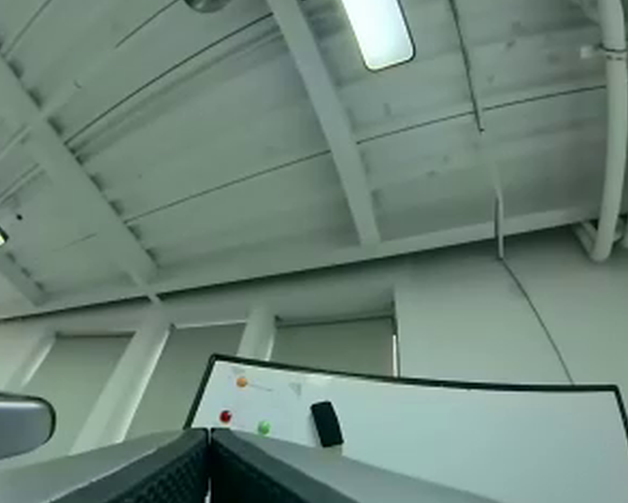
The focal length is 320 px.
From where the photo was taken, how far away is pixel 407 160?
174.9 cm

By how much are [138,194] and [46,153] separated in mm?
714

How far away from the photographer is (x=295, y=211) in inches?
79.03

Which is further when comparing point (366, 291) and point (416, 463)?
point (366, 291)

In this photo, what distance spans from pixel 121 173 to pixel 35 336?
8.613ft

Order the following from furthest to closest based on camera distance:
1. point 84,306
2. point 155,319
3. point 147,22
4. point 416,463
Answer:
point 84,306, point 155,319, point 147,22, point 416,463

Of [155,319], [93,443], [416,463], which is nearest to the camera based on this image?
[416,463]

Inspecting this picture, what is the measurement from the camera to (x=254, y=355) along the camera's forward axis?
6.036 feet

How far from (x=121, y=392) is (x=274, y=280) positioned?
1323mm

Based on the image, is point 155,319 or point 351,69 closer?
point 351,69

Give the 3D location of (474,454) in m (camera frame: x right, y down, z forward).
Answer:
(0.407, 0.465, 0.706)

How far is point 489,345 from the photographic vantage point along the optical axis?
140.9 centimetres

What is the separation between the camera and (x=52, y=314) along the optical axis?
3.008 m

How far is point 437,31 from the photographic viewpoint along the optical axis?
4.391 ft

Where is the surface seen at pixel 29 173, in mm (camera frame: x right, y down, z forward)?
(-2190, -673, 1879)

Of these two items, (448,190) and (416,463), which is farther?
(448,190)

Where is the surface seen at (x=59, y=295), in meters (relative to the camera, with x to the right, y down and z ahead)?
(-2.871, 0.507, 2.926)

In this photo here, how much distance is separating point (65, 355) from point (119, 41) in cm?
306.0

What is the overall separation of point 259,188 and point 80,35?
1.379m

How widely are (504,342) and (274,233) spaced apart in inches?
55.72

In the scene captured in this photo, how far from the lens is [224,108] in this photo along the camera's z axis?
1.607 meters

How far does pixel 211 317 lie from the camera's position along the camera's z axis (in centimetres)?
226.1

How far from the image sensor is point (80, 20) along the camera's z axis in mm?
1240
